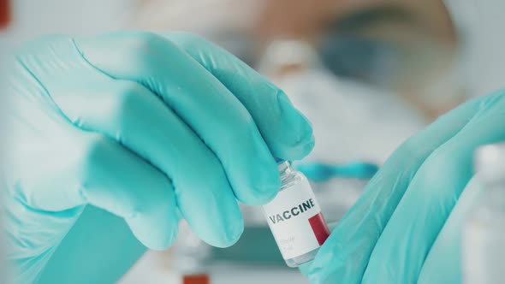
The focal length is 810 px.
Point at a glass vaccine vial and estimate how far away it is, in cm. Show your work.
Location: (295, 218)
Opposite edges: (286, 161), (303, 263)
Size in pixels = √((303 - 286)² + (263 - 161)²) = 103 px
Actual size ≈ 3.4 cm
Distance from the camera = focal length · actual size / size in pixels = 810 · 3.4 / 103 = 26.7 cm
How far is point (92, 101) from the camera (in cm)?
25.6
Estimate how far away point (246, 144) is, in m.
0.261
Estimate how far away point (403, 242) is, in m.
0.255
